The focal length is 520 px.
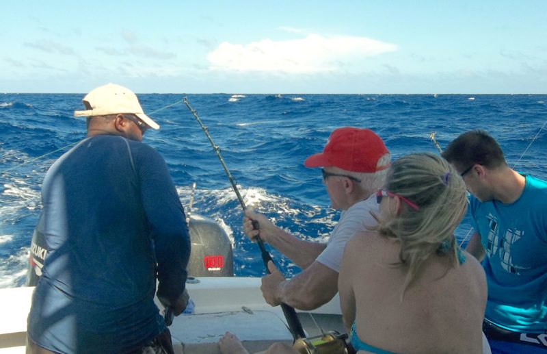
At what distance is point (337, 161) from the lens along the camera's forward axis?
1978 mm

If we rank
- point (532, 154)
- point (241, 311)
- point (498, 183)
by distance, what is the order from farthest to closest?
point (532, 154)
point (241, 311)
point (498, 183)

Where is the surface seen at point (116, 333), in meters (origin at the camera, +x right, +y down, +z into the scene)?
(-0.54, 0.54, 1.79)

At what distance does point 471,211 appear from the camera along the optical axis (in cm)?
267

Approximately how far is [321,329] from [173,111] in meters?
23.8

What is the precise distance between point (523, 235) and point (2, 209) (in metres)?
6.87

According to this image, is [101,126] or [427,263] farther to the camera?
[101,126]

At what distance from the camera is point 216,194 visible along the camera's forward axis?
27.3ft

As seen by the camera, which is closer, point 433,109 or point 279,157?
point 279,157

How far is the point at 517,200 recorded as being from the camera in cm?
234

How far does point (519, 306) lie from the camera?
238 cm

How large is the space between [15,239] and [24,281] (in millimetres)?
1256

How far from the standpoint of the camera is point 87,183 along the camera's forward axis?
5.62ft

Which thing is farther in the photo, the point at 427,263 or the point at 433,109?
the point at 433,109

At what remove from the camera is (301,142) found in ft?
46.8

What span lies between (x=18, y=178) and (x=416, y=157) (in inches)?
348

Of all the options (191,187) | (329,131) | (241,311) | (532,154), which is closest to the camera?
(241,311)

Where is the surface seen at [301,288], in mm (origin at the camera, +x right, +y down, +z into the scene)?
(100, 404, 1868)

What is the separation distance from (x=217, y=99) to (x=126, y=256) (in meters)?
45.3

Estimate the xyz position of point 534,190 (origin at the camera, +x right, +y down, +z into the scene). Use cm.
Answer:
(117, 6, 231)

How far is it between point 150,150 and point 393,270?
922 mm

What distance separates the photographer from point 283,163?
11.6 m

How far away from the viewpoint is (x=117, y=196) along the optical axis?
173cm
